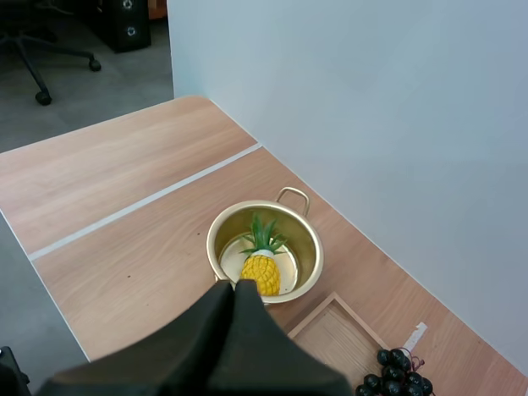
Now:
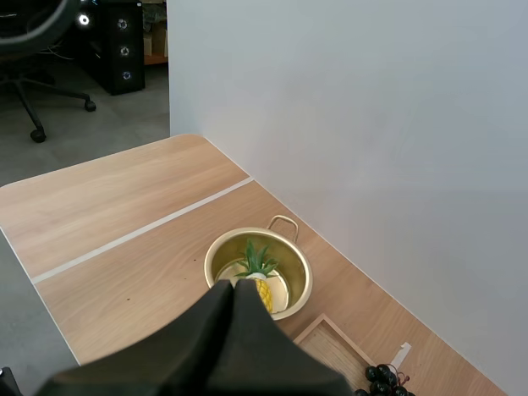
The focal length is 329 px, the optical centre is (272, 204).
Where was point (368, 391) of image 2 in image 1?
[380, 375]
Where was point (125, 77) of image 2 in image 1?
[130, 33]
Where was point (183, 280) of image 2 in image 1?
[186, 256]
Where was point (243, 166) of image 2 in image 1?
[250, 131]
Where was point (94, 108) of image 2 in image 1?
[99, 68]
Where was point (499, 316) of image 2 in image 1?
out of view
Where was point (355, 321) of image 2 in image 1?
[368, 300]
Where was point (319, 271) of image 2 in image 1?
[331, 245]
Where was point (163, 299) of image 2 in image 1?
[165, 276]
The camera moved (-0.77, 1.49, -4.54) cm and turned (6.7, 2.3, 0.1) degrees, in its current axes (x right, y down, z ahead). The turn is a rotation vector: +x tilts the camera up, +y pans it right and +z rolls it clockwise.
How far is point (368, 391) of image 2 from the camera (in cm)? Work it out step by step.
Same point in image 1: (380, 375)
Lens distortion: small
With the camera's turn undone = (380, 375) rotated by (-6.7, -2.3, -0.1) degrees = (373, 424)
Shift in y = 424 - 391 = 33 px
Pixels from centre = 424 - 204 = 220 px
Depth = (focal length × move down - pixels from centre × move ahead) / shift = (329 × 1.49 - 220 × (-4.54)) / 33 = (490.21 - (-998.8)) / 33 = 1489.01 / 33 = 45.1 cm
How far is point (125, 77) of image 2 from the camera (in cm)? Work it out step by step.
Same point in image 1: (130, 33)
Lens distortion: small
With the camera's turn undone = (130, 33) rotated by (-6.7, -2.3, -0.1) degrees = (122, 77)
Shift in x = 122 - 125 = -3 px, too small to triangulate
Estimated depth ≈ 213.6 cm
